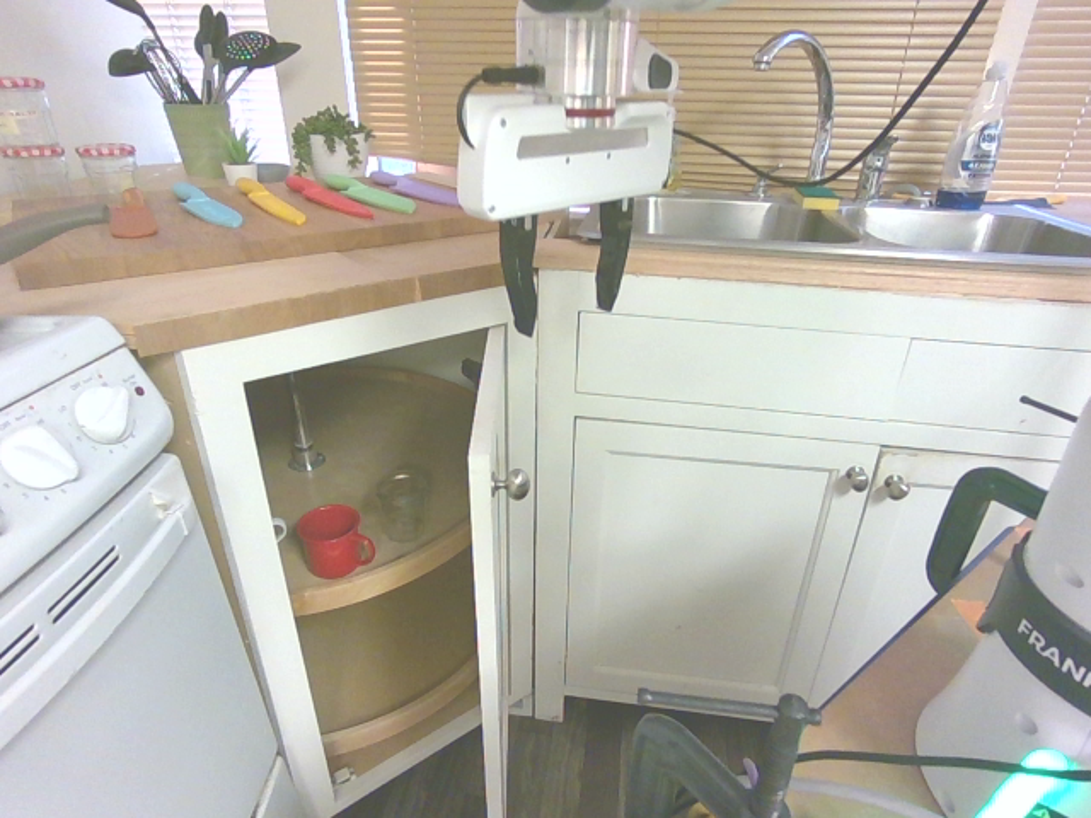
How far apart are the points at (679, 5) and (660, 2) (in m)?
0.023
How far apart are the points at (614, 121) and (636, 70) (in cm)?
4.2
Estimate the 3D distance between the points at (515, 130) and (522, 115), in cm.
1.1
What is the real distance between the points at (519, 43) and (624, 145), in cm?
11.1
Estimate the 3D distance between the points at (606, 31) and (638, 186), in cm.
13.4
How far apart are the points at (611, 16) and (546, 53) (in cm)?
7.0
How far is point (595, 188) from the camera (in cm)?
51.3
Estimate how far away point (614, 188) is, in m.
0.527
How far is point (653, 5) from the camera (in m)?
0.378
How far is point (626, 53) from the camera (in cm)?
45.0
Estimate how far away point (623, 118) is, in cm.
50.4
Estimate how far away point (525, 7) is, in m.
0.441
